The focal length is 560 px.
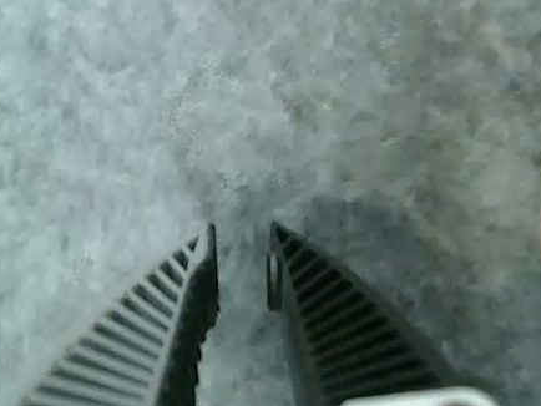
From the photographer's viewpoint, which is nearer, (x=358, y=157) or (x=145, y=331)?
(x=145, y=331)

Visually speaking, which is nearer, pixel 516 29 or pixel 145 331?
pixel 145 331

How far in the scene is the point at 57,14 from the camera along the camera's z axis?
0.172m

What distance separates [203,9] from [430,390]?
0.130m

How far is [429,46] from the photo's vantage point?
6.41 inches

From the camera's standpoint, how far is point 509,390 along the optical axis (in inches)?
5.66

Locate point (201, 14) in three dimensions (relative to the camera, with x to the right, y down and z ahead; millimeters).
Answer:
(-21, -58, 169)

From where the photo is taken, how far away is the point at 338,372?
89 mm

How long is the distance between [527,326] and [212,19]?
0.123 metres

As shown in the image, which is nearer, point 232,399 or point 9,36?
point 232,399

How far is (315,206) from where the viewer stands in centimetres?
15.6

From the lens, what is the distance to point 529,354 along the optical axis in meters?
0.145

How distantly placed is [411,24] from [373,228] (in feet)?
0.205

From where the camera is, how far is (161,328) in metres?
0.097

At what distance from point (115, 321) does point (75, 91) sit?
0.093 meters

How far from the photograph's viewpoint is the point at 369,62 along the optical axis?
0.163m

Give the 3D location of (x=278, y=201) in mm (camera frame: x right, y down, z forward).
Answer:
(2, -1, 157)

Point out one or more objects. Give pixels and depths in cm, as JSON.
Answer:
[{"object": "grey felt counter", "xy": [132, 57], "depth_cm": 16.8}]
